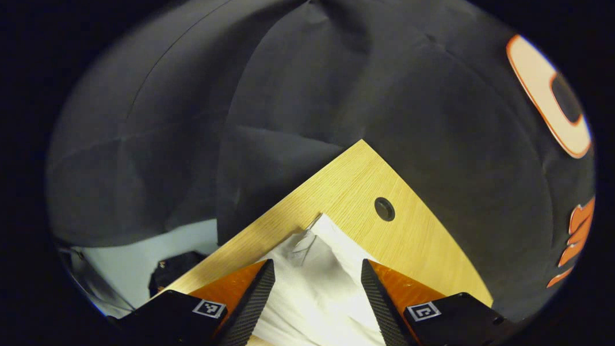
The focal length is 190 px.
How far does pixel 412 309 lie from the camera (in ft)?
0.175

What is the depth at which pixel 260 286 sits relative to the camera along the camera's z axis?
0.099 metres

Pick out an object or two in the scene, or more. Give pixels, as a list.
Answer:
- light wooden table [348, 188]
- black cloth wall [296, 91]

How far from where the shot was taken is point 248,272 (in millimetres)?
113

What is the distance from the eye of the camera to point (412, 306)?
2.21 inches

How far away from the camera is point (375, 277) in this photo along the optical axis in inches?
3.93

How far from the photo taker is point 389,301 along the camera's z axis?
6.9cm
